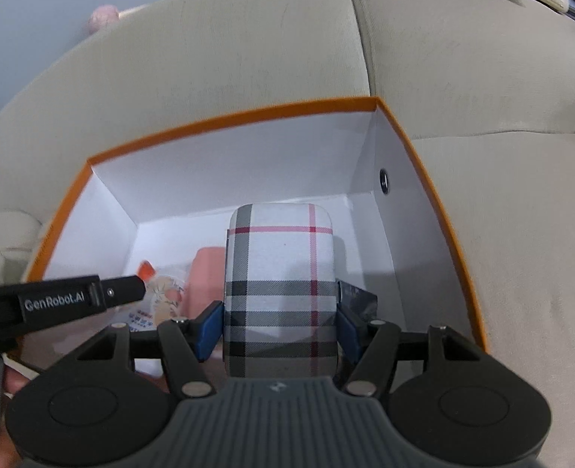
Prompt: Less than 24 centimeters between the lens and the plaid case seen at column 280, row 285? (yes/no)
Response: Yes

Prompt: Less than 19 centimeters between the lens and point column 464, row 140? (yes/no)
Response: No

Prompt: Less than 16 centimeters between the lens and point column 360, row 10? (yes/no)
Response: No

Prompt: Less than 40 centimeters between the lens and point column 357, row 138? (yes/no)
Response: Yes

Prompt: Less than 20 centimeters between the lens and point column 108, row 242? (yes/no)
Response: No

